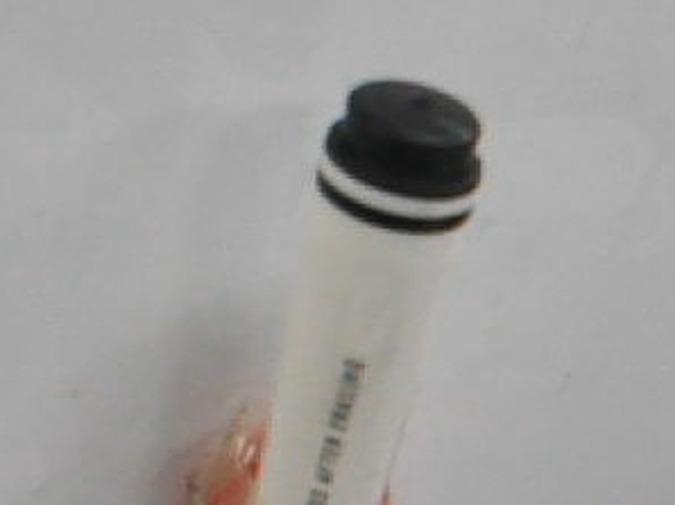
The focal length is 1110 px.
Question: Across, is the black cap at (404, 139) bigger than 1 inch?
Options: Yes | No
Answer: No

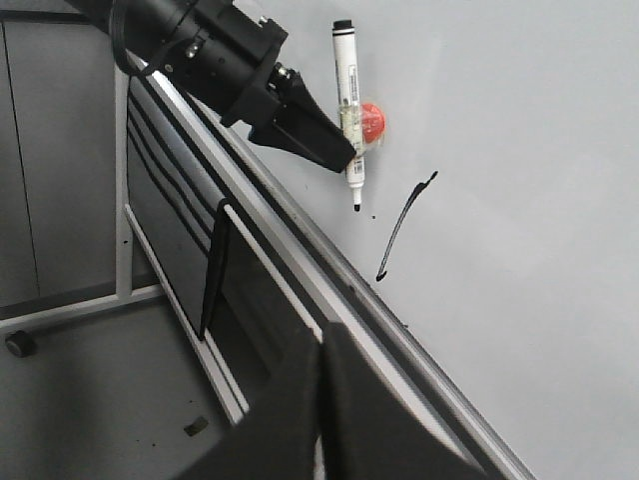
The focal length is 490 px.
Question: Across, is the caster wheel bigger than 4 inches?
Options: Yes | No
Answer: No

